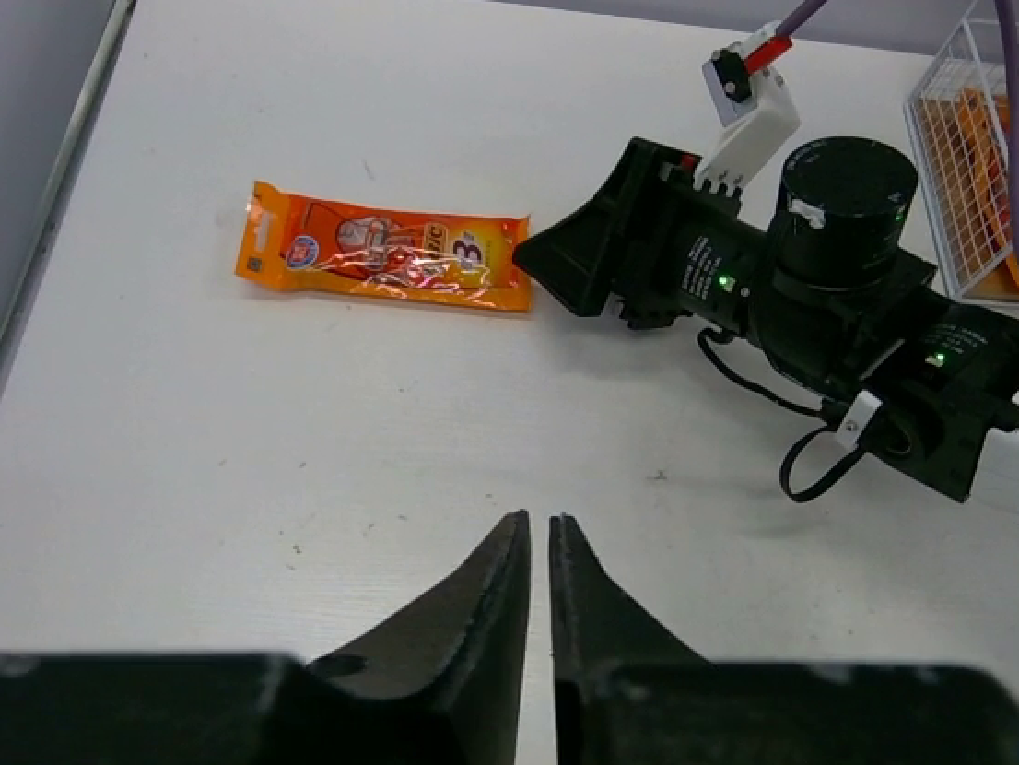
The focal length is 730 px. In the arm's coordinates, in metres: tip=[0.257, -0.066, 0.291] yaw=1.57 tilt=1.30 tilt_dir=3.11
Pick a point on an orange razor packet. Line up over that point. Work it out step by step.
Orange razor packet: at (303, 242)
Where the gripper would land: (500, 674)
Offset right in the picture ≈ -0.141 m
Offset up in the picture ≈ 0.257 m
Picture right, in the arm's axes = (cos(yaw), sin(yaw)) = (cos(1.57), sin(1.57)) = (0.001, 1.000)
Picture up, in the arm's axes = (-sin(yaw), cos(yaw)) = (-1.000, 0.001)
Move = offset right * picture right + offset up * picture up = -0.141 * (0.001, 1.000) + 0.257 * (-1.000, 0.001) = (-0.257, -0.141) m
New position = tip + move = (0.257, -0.066) + (-0.257, -0.141) = (0.000, -0.207) m
Length of the move = sqrt((-0.257)^2 + (-0.141)^2) = 0.293 m
Lined up before the move (within 0.02 m)? 0.293 >= 0.02, so no
